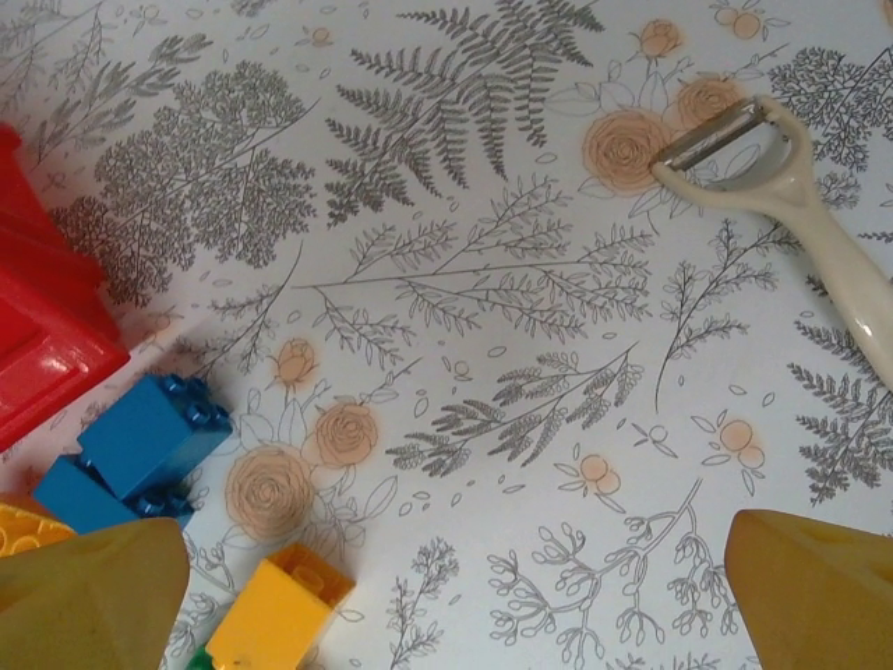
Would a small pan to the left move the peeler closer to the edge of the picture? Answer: yes
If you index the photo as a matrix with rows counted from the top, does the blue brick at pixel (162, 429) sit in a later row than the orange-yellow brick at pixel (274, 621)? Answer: no
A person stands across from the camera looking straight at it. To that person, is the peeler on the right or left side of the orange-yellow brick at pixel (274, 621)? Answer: left
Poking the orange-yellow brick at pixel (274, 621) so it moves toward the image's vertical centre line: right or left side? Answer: left
